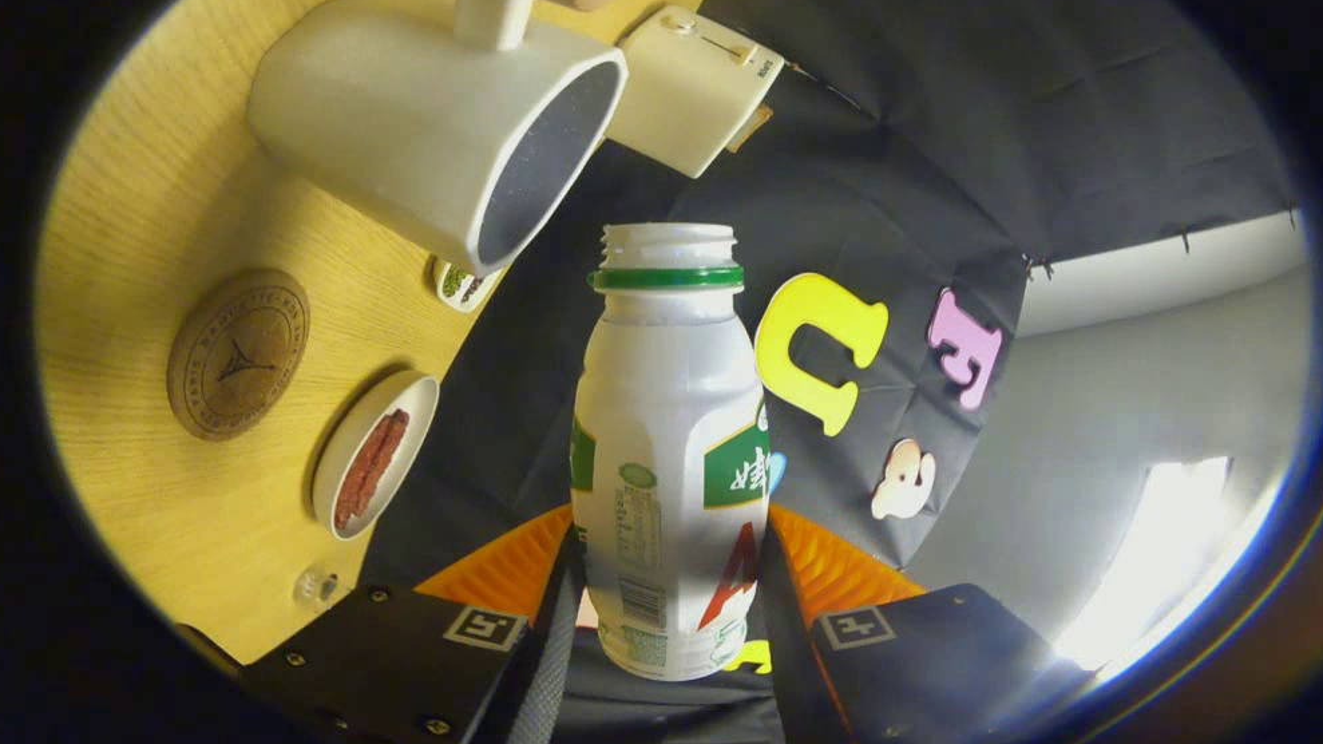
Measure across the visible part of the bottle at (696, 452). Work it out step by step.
Real size ≈ 5.0 cm
Opposite edges: (570, 452), (769, 452)
Apparent size = 769 - 570 = 199 px
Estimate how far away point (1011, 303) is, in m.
1.191
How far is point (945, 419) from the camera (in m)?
1.023
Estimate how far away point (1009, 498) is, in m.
1.250
